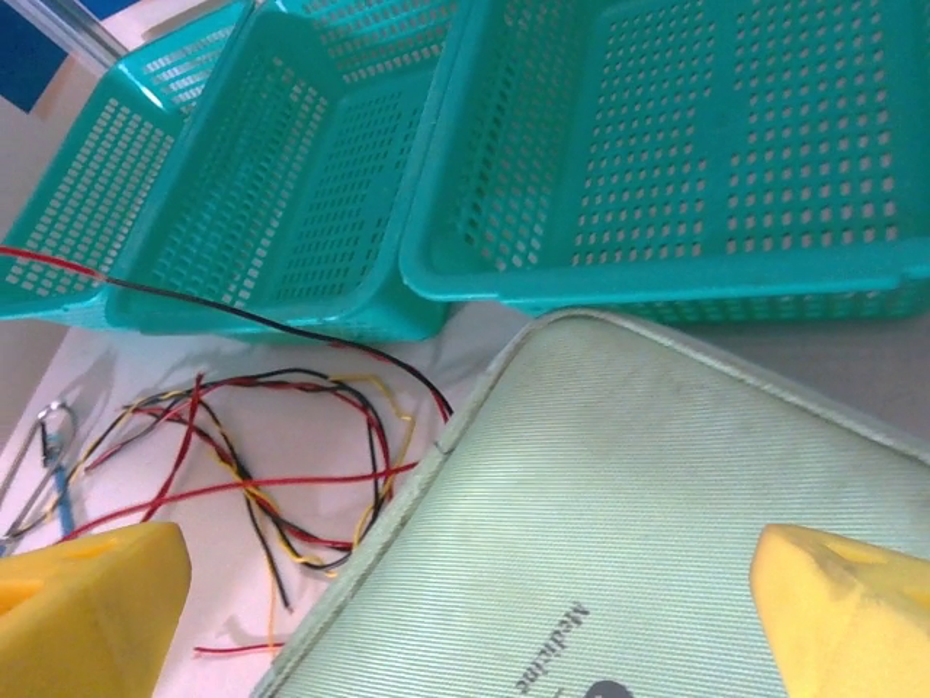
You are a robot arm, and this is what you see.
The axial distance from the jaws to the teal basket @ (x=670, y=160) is 30.4 centimeters.
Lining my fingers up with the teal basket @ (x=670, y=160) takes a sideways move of 12.6 centimeters to the right.
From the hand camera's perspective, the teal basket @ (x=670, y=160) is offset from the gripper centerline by 1.7 centimeters up.
